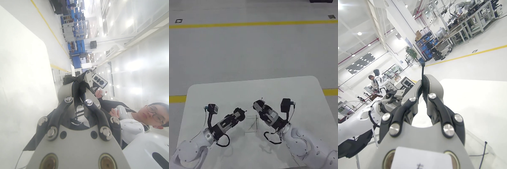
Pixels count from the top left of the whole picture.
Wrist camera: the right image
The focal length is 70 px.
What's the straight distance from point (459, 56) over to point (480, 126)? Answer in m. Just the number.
2.69
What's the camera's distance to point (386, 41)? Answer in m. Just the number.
5.84
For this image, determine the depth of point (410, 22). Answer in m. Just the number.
3.97
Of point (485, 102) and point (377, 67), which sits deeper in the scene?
point (377, 67)
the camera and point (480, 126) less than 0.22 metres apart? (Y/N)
N
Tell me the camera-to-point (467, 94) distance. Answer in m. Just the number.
0.42
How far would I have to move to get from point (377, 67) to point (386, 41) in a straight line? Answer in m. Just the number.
2.30
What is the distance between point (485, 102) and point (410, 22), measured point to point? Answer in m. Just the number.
5.35
